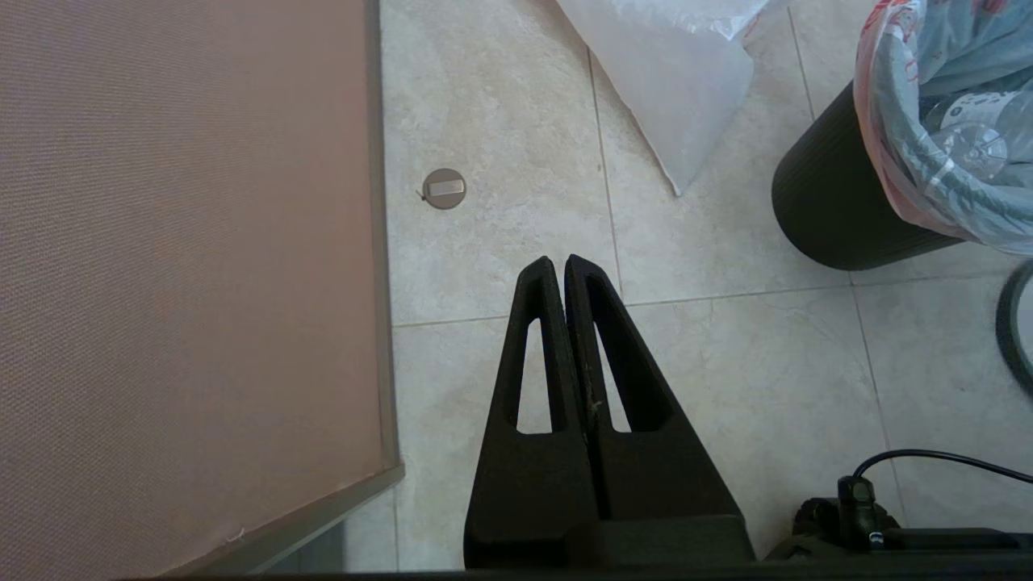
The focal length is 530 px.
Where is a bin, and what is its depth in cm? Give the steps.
Position in the image: (835, 213)
Edges: (801, 136), (891, 263)
Span in the image = √((891 - 801)² + (263 - 136)²) = 156 px
Real span ≈ 19.0 cm
Depth = focal length × real span / span in the image = 530 × 19.0 / 156 = 64.6 cm
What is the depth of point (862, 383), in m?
0.662
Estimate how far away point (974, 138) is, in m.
0.514
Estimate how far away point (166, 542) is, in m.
0.269
